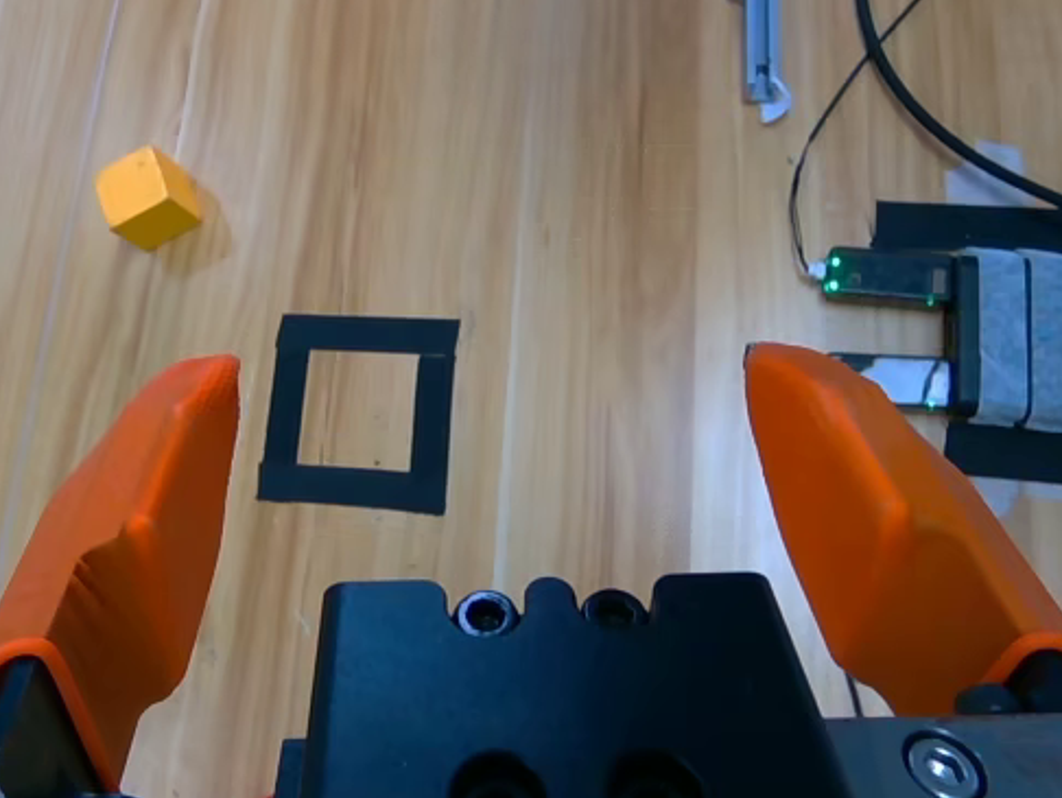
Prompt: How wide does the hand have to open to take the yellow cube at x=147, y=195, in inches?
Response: 2.2 inches or so.

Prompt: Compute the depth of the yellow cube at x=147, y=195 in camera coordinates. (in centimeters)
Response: Looks like 47.7 centimeters.

